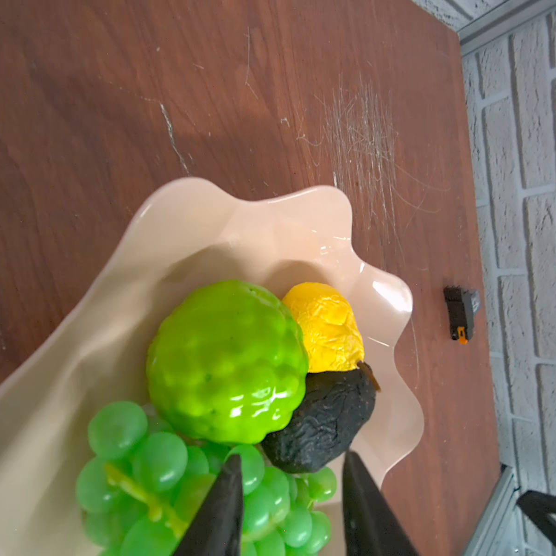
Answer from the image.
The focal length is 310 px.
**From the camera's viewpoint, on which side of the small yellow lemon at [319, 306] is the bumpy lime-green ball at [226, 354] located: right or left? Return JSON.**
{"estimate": "left"}

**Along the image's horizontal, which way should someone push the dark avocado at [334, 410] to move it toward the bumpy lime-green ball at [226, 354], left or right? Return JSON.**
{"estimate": "left"}

